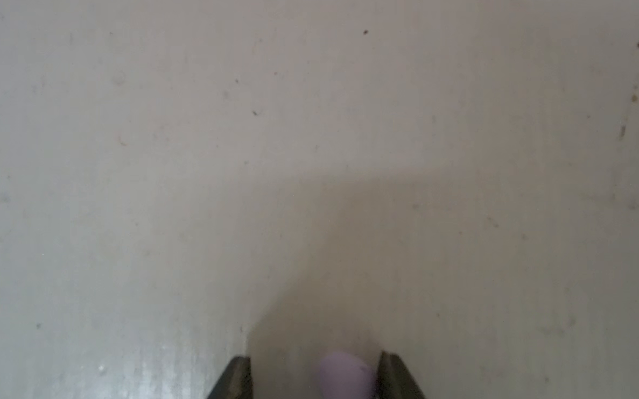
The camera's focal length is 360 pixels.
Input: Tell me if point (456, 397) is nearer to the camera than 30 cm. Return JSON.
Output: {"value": true}
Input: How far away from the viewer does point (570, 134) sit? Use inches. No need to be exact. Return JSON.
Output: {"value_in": 4}
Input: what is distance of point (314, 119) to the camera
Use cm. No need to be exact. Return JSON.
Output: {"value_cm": 10}
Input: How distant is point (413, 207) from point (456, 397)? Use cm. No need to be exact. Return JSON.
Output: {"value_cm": 5}
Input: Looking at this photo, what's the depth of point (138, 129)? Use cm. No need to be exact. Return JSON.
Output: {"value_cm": 10}
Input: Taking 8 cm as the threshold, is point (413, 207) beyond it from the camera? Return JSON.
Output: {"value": true}
